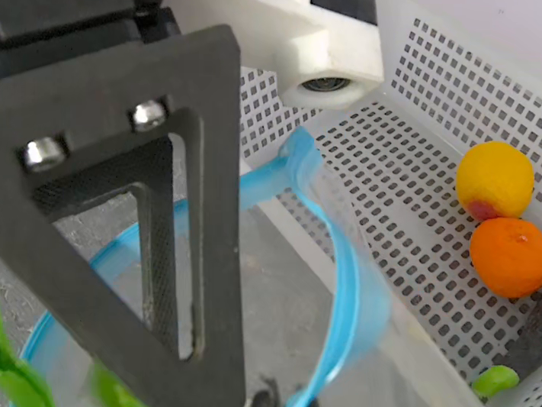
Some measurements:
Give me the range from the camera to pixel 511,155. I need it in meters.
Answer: 0.422 m
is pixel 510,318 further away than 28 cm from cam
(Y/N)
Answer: Y
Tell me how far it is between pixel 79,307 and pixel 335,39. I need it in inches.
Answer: 4.3 in
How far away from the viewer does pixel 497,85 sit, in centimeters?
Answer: 45.1 cm
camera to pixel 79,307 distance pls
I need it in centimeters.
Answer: 10.6 cm
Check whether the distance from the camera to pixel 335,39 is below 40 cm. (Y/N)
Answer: Y
